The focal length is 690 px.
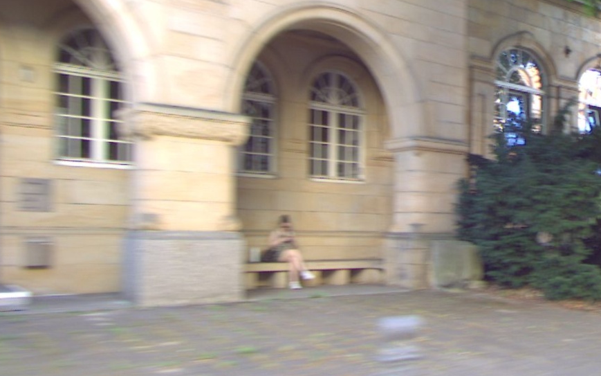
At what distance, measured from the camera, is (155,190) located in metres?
10.5

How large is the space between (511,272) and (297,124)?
203 inches

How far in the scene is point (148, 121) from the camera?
10.4 metres

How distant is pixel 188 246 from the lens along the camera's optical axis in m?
10.6

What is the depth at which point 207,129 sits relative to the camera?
10790 millimetres

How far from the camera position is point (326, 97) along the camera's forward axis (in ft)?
48.2

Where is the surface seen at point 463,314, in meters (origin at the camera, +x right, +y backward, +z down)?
(2.26, -9.34, 1.70)

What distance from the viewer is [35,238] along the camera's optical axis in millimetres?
11584

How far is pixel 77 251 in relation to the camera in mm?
12005

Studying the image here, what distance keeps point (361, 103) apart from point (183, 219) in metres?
5.87

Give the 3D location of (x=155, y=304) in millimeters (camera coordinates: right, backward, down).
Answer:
(-2025, -10321, 1610)

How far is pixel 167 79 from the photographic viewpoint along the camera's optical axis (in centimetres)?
1062

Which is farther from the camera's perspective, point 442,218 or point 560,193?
point 442,218

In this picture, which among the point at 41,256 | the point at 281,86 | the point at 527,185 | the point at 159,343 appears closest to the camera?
the point at 159,343

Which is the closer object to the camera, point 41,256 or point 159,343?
point 159,343

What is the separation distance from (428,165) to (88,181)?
5.87 meters

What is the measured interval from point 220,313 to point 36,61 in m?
5.28

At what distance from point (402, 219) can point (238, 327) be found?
5562 mm

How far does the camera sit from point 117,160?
12651 millimetres

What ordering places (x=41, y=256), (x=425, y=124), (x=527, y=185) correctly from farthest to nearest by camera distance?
(x=425, y=124) → (x=41, y=256) → (x=527, y=185)

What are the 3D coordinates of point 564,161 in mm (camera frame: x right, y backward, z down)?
(4619, -11529, -477)

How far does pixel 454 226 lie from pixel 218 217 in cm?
477

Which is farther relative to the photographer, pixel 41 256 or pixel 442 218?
pixel 442 218
